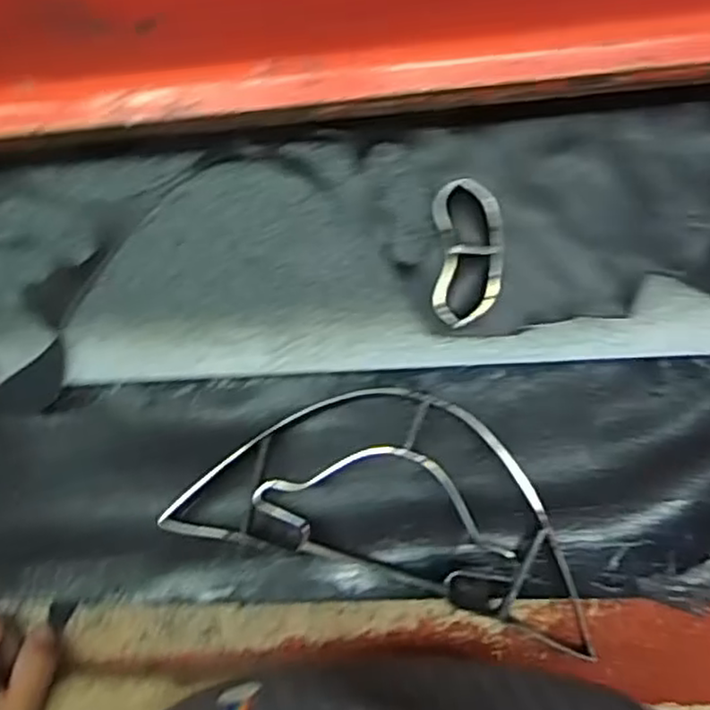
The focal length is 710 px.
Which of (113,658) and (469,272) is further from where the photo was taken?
(113,658)

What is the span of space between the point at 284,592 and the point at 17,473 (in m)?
0.200

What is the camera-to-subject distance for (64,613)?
468 mm

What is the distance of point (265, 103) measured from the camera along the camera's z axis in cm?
36.8

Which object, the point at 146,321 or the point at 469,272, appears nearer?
the point at 469,272

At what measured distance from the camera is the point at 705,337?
1.355 ft

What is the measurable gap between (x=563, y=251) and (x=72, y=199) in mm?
300

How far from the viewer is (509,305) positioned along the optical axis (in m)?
0.422

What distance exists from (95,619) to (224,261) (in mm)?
249

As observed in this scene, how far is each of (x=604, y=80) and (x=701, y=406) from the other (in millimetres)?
215

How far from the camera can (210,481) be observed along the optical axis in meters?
0.438

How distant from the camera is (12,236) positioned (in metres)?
0.446

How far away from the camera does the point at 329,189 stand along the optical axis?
429mm

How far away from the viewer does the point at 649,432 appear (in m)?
0.454

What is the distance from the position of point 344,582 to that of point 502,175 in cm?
26.5

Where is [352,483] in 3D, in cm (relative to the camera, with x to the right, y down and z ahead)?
(-0.2, 8.3, 45.6)

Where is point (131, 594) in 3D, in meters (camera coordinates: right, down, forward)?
(-0.145, 0.155, 0.456)

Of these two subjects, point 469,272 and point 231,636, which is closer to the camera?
point 469,272

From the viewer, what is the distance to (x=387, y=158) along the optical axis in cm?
43.0

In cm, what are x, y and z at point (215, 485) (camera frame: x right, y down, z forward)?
(-8.7, 8.1, 43.8)

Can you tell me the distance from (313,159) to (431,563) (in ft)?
0.844
